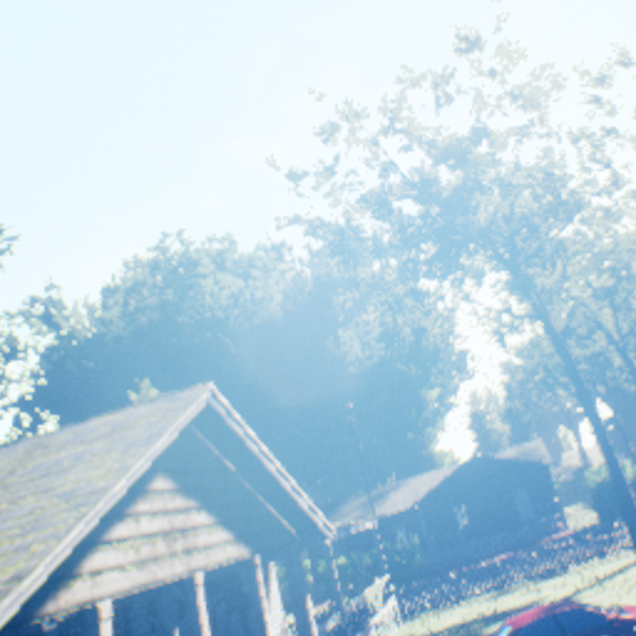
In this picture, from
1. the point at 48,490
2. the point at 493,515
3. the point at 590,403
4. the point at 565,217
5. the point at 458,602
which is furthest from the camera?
the point at 493,515

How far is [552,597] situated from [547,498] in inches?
1363

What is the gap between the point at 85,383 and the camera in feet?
279

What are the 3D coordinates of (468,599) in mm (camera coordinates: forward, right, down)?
(38695, 7138, 12369)

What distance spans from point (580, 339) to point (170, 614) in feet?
91.2

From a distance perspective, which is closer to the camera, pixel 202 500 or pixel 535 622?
pixel 202 500

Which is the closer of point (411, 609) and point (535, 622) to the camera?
point (535, 622)

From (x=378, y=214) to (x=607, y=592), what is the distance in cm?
1847

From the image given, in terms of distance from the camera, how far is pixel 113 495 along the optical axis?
26.8ft

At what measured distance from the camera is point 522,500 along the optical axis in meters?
60.7

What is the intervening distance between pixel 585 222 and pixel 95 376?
2384 inches

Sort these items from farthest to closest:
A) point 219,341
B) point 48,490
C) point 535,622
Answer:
1. point 219,341
2. point 535,622
3. point 48,490

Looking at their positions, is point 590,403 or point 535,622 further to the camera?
point 590,403

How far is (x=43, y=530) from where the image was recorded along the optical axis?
731 centimetres

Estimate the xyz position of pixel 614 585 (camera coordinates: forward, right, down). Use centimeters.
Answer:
(3007, 1093, 935)

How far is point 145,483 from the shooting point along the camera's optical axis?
10.2 m

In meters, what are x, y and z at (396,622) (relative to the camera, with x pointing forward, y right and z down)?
(37.54, 3.72, 12.76)

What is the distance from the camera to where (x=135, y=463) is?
28.2 feet

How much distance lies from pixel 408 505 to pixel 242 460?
181ft

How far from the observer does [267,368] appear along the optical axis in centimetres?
8151

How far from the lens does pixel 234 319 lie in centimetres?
8143

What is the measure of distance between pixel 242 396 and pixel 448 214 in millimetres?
46089

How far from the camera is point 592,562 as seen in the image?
123 feet
